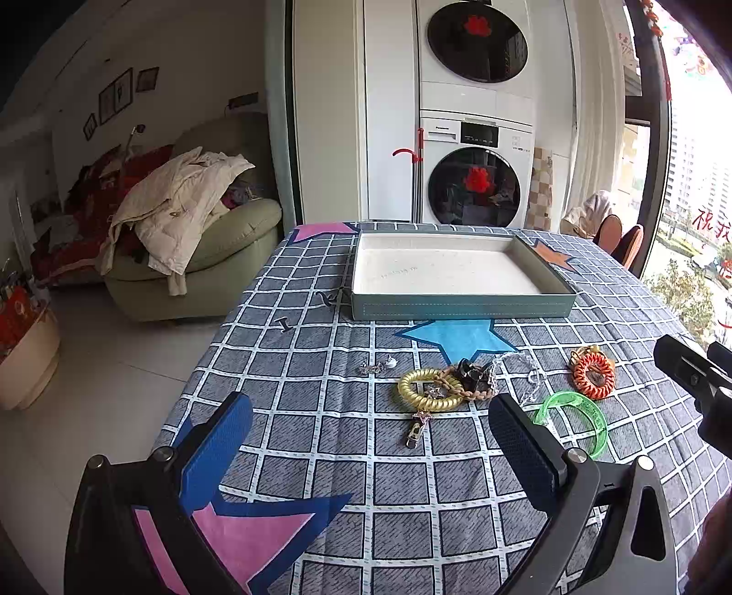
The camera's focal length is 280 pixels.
What depth does the camera see pixel x=610, y=293 at in centimetres? Number only.

36.5

Give a pixel on a sofa, and its distance along the optical axis in centimetres. If it isn't there, say "none".

x=196, y=256, 90.9 cm

